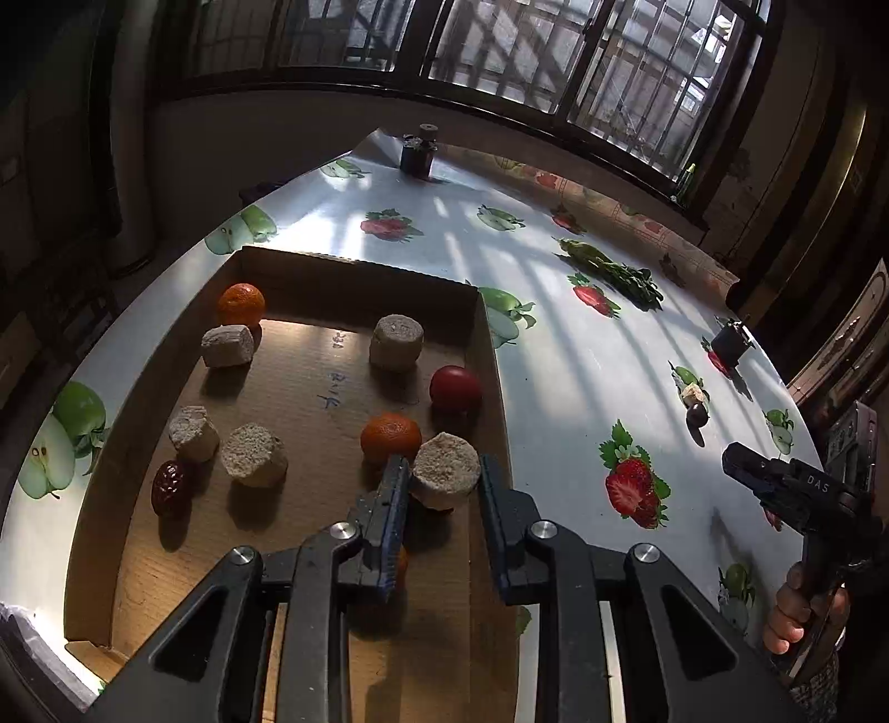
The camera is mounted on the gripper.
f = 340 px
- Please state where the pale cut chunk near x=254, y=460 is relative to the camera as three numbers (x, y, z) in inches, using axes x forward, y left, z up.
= (5.5, 3.5, -1.6)
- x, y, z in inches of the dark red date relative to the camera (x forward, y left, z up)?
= (4.7, 5.2, -2.2)
